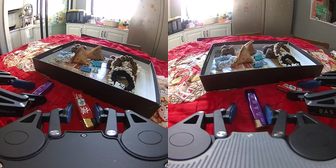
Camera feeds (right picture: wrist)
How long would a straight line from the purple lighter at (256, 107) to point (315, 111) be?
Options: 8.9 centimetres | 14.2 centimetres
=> 8.9 centimetres
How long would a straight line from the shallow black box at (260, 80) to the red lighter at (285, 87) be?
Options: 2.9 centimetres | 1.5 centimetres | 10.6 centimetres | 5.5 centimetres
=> 5.5 centimetres
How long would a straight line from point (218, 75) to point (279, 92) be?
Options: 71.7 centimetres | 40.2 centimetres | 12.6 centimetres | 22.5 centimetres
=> 12.6 centimetres
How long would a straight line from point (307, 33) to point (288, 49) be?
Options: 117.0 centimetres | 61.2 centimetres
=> 117.0 centimetres
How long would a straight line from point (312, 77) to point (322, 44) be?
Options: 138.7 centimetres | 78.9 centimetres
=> 78.9 centimetres
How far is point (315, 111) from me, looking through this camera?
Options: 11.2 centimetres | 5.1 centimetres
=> 11.2 centimetres
